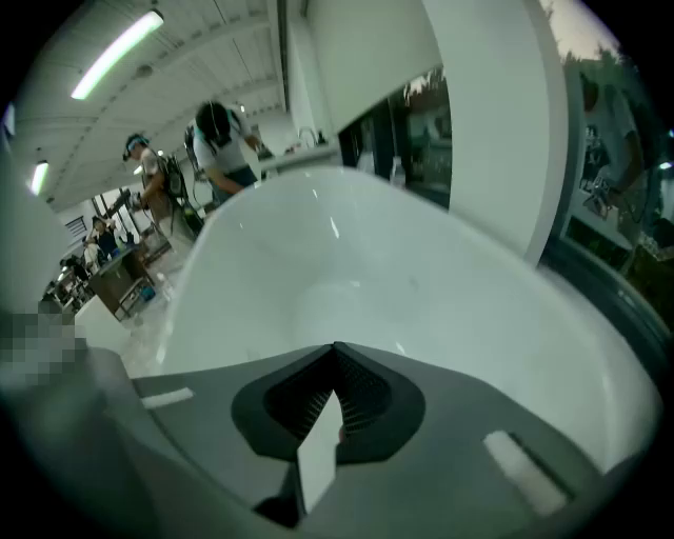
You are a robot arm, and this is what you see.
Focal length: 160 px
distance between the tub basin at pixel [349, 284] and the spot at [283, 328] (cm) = 35.9
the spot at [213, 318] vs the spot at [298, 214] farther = spot at [298, 214]
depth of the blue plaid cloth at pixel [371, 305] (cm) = Not in frame.
